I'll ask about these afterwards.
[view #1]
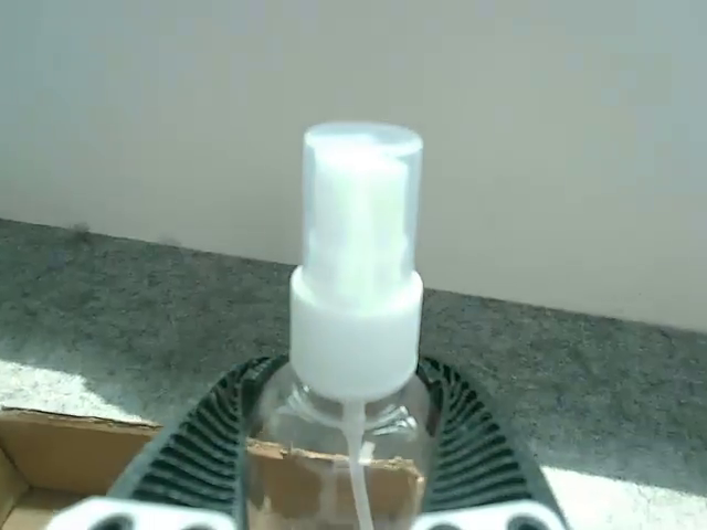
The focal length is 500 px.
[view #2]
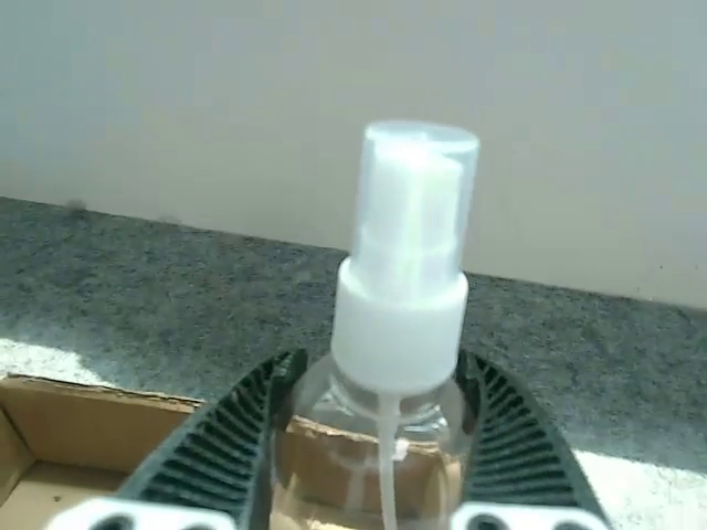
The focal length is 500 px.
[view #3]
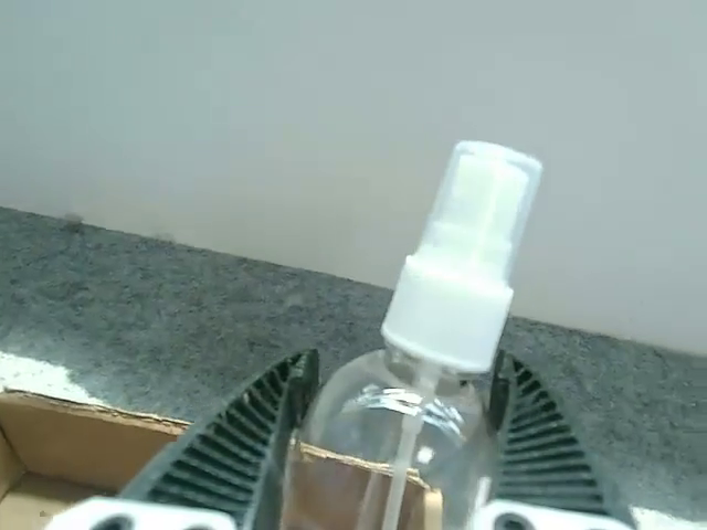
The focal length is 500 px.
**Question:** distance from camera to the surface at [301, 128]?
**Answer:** 26.4 centimetres

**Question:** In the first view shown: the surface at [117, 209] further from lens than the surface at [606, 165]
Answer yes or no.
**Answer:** Yes

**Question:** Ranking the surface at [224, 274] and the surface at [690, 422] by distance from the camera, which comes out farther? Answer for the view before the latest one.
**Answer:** The surface at [224, 274]

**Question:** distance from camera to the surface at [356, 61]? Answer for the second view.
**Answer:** 24.0 centimetres

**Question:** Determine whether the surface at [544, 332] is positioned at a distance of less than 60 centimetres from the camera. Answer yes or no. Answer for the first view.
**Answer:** Yes

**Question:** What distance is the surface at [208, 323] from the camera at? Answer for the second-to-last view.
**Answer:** 24.4 centimetres

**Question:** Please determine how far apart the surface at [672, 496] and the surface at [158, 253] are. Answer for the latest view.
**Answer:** 29.3 centimetres

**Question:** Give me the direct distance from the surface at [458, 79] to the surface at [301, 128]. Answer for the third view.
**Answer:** 8.4 centimetres

